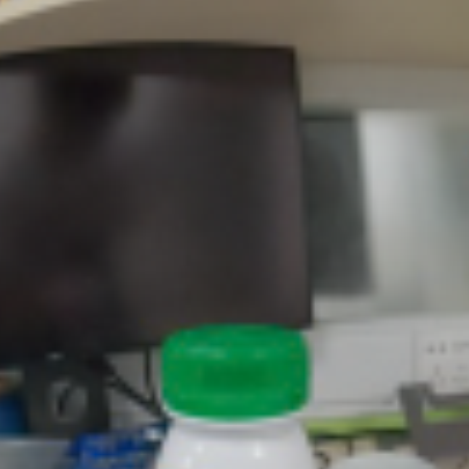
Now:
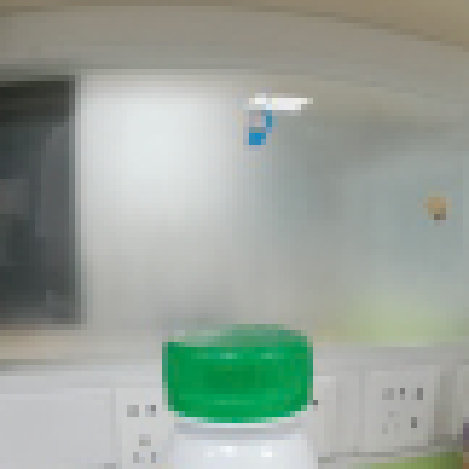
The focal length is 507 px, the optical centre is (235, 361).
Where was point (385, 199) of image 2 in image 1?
out of view
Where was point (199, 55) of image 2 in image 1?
[449, 103]
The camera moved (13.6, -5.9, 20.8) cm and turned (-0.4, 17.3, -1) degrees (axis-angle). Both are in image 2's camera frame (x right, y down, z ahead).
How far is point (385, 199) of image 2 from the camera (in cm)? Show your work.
Same point in image 1: out of view, so can't triangulate
Estimated depth ≈ 46.9 cm
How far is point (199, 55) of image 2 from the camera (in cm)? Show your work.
Same point in image 1: (449, 103)
Lens distortion: too large to triangulate
Estimated depth ≈ 38.8 cm
